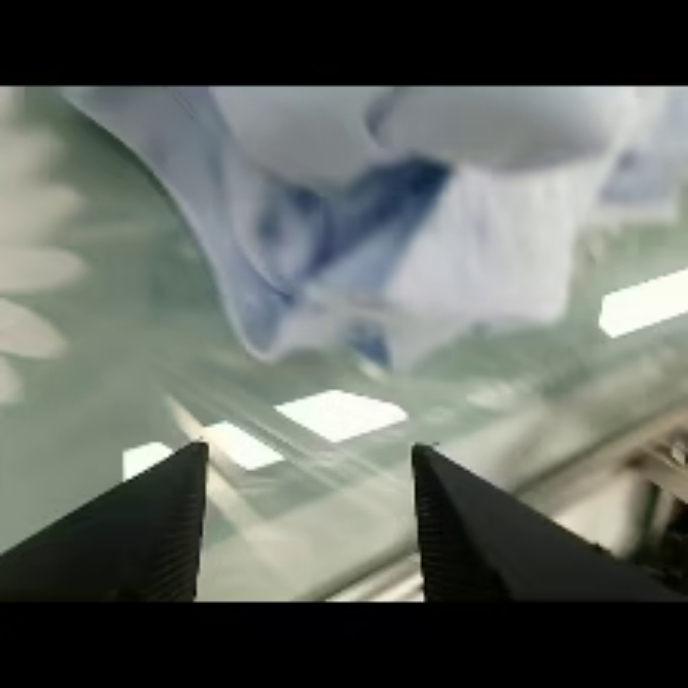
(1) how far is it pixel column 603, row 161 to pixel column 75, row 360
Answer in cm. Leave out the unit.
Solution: 30.0
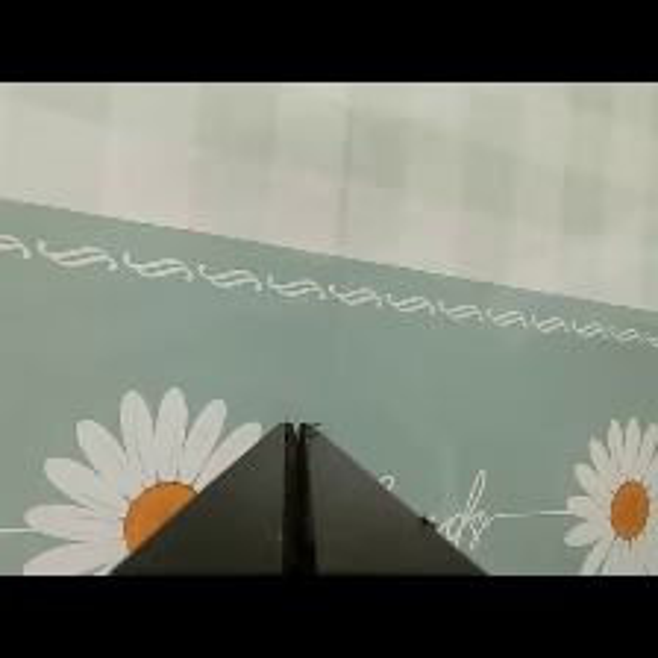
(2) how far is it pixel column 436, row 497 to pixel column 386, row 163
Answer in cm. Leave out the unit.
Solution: 18.1
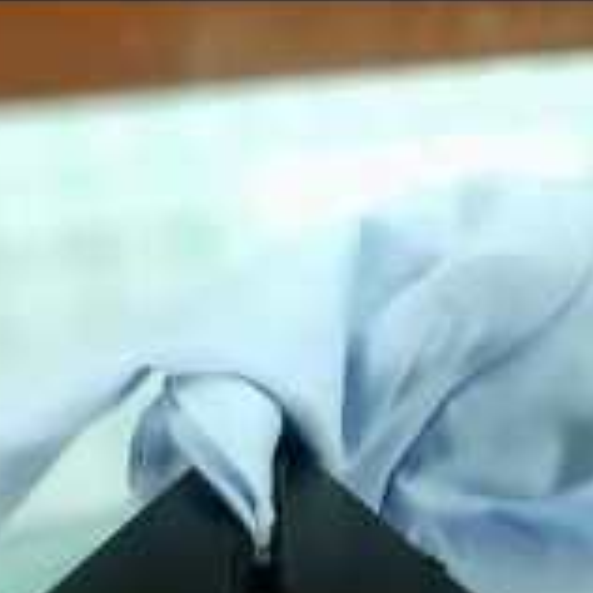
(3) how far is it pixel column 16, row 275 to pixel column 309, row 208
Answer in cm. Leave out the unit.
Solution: 22.9
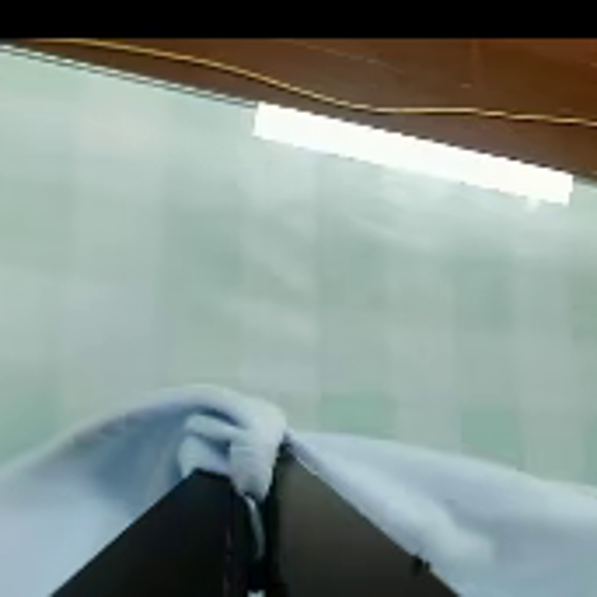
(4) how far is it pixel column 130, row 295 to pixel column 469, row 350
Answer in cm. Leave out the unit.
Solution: 17.5
